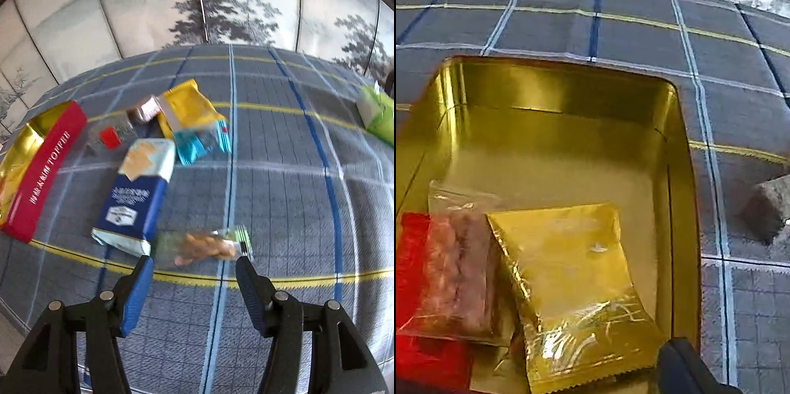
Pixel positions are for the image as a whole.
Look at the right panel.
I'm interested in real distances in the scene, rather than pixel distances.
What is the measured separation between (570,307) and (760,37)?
0.468m

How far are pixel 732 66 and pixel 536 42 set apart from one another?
0.207 metres

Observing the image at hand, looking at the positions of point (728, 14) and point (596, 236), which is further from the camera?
point (728, 14)

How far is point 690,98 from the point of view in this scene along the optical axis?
37.8 centimetres

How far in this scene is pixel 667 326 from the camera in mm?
226

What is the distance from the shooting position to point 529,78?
30.9 cm

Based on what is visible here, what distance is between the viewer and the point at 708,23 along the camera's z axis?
0.503 metres

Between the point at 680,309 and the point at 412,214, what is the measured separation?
0.531 ft

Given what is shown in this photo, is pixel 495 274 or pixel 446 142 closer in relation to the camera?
pixel 495 274

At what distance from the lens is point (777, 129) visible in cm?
36.6

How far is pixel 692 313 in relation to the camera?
19.2cm

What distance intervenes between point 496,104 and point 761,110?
24.4 cm

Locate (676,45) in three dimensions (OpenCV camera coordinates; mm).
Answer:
(95, -166, 447)

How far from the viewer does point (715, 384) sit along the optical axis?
0.289 feet

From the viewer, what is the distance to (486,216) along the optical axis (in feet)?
0.701

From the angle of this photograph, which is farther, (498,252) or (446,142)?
(446,142)

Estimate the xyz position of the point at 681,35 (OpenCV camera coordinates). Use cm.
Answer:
(10.7, -18.5, 46.5)
